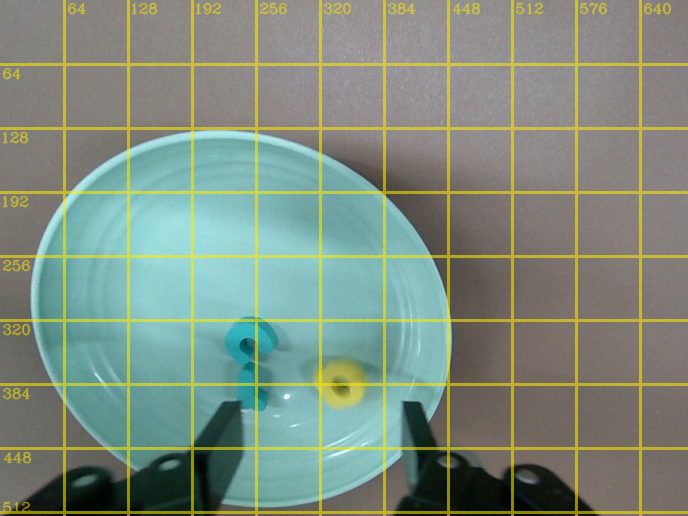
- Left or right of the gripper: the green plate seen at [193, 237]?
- Should be left.
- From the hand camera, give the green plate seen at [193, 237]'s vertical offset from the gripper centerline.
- That's 0.071 m up, gripper frame.
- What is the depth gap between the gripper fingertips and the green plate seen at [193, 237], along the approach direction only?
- Something like 0.045 m.
